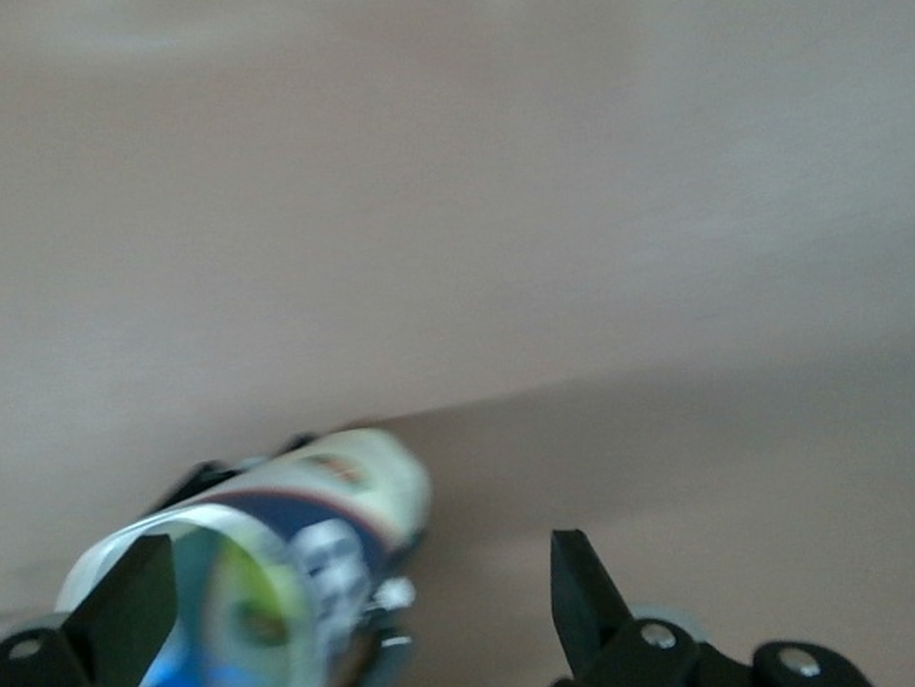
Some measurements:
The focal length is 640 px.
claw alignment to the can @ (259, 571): left 29 mm, then down 13 mm
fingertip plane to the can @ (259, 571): 10 mm
